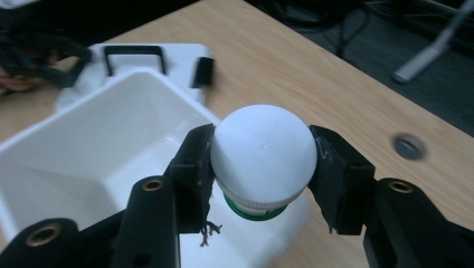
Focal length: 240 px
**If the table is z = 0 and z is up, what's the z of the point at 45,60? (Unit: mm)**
60 millimetres

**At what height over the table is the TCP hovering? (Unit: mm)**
210 millimetres

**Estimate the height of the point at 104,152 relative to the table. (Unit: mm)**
51 millimetres

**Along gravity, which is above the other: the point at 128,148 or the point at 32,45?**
The point at 32,45

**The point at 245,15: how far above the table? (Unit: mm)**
0 millimetres

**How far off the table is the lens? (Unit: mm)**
307 millimetres

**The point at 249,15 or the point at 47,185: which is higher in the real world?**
The point at 47,185

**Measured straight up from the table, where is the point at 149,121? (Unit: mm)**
56 millimetres

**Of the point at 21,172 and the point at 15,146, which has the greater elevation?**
The point at 15,146

